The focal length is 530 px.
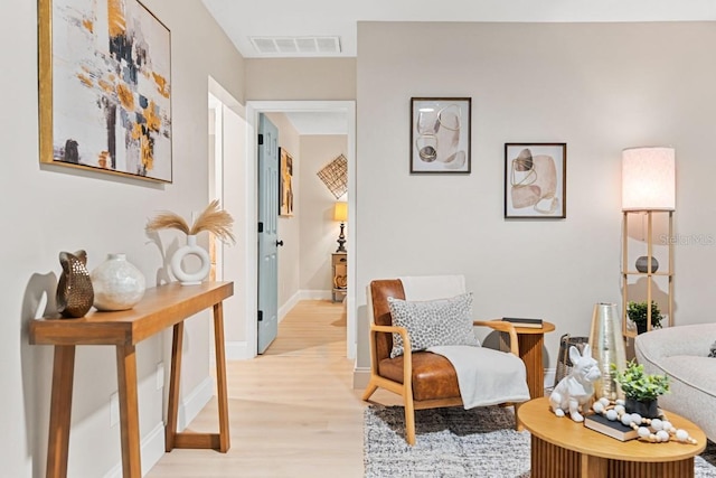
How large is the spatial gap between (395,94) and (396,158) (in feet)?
1.42

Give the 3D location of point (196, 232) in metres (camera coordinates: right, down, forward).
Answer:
(-0.79, -0.03, 2.62)

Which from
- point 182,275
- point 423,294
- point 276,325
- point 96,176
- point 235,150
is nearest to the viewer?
point 96,176

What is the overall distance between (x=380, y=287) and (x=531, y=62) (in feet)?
6.09

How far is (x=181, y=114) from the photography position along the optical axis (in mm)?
2984

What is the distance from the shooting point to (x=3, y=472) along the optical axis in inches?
61.7

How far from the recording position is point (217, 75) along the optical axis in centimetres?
364

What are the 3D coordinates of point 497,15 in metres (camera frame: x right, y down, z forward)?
(0.92, -1.48, 3.52)

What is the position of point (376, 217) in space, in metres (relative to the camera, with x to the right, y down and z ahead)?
(0.13, -0.15, 3.70)

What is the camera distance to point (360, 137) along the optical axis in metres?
3.66

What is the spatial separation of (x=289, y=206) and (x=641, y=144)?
423cm

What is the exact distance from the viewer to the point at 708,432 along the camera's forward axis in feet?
7.94

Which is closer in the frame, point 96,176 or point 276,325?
point 96,176

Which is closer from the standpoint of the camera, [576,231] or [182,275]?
[182,275]

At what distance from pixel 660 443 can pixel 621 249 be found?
208 cm

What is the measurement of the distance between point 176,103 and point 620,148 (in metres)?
2.89

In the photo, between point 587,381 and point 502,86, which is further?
point 502,86

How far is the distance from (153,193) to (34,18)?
104cm

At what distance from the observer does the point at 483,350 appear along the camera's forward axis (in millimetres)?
2992

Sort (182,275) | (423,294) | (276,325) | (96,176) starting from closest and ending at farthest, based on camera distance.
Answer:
(96,176), (182,275), (423,294), (276,325)

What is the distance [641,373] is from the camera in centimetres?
200

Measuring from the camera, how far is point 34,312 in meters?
1.71

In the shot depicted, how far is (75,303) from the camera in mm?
1641
